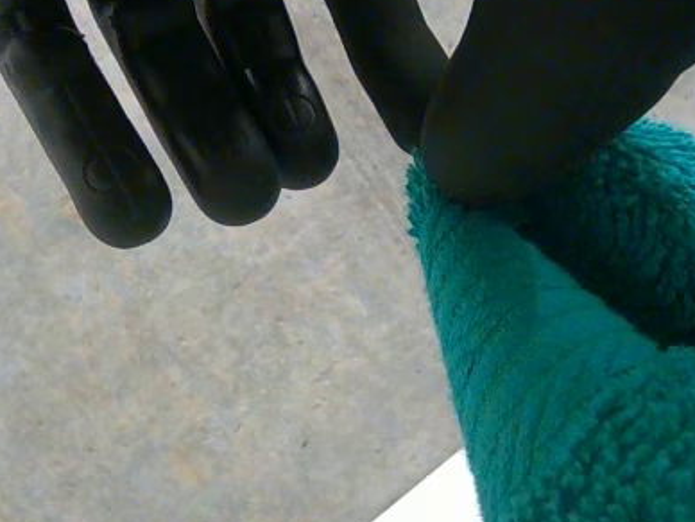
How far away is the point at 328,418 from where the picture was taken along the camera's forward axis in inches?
27.12

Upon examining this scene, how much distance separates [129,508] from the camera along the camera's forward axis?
0.651 meters

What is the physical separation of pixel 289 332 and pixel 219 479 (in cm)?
15.2

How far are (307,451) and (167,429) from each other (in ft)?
0.440

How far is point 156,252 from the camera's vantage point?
0.655 meters

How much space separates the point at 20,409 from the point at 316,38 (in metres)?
0.447

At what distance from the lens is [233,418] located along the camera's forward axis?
0.670 meters

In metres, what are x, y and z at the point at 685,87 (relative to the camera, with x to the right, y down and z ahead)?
(0.364, -0.189, 0.765)

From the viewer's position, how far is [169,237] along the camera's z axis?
65.7cm

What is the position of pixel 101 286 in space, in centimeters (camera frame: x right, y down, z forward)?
(-22.9, 2.3, 64.5)

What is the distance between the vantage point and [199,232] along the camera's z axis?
663mm

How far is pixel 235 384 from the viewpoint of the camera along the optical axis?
67.0 centimetres

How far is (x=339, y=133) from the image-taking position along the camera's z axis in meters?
0.689

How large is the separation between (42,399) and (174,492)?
0.491 ft

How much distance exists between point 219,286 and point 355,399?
172 mm

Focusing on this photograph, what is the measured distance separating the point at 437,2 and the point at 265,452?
1.571 feet

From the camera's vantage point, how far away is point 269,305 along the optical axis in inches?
26.63

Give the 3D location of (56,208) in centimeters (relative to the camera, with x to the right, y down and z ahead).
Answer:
(-27.0, -4.8, 63.6)
